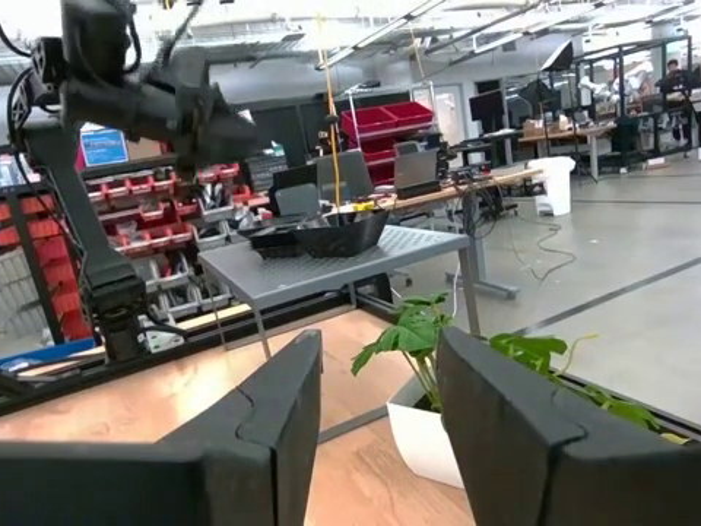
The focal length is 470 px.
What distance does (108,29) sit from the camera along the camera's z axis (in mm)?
414

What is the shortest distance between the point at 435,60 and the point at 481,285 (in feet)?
9.38

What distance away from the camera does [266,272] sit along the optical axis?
0.48m

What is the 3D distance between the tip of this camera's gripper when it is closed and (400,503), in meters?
0.29

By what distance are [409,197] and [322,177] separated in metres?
0.53

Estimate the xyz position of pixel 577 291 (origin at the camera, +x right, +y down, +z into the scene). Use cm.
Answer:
(136.5, 17.2, 288.7)

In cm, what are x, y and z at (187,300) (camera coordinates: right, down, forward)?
(-79.2, 18.0, 224.1)

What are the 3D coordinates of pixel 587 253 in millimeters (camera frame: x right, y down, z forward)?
(1750, -70, 3544)

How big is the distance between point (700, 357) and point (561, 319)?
25.79 inches

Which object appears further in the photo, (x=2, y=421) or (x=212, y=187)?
(x=212, y=187)

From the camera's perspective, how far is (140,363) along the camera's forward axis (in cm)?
68.1

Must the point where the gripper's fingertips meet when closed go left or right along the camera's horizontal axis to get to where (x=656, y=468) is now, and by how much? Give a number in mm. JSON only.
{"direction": "right", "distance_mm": 23}

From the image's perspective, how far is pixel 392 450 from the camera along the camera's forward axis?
0.41 meters

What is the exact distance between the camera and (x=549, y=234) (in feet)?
13.77

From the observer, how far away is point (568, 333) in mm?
2399

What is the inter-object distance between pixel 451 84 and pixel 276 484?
5.45 meters

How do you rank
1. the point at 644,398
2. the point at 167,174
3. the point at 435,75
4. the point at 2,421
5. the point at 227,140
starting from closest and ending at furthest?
the point at 227,140 → the point at 2,421 → the point at 644,398 → the point at 167,174 → the point at 435,75

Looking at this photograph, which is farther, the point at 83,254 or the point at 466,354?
the point at 83,254

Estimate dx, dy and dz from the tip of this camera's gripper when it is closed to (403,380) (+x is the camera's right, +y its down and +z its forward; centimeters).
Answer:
(5.4, 11.3, 42.1)

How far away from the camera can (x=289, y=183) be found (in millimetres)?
2352

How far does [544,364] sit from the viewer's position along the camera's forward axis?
0.38 meters

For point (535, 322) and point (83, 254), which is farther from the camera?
point (535, 322)

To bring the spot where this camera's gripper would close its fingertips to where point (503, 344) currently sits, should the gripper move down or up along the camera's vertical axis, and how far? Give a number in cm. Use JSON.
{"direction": "down", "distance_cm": 4.5}

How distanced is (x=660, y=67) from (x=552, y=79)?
111.4 centimetres

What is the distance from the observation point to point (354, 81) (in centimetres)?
479.2

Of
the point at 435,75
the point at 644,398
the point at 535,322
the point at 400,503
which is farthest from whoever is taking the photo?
the point at 435,75

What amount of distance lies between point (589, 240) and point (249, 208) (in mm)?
2879
